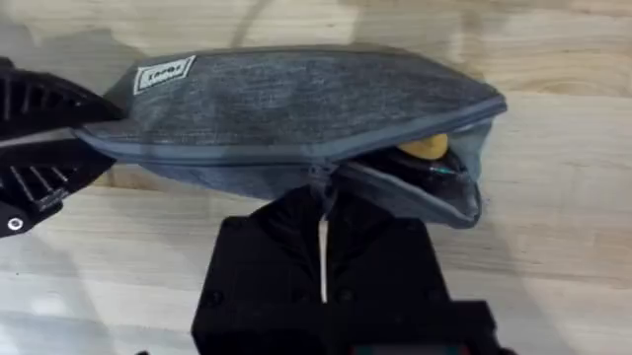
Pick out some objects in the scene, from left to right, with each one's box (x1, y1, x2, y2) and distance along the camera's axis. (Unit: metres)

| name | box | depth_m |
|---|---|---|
| black glossy object | [0, 58, 121, 237] | 0.177 |
| yellow object | [398, 134, 448, 160] | 0.211 |

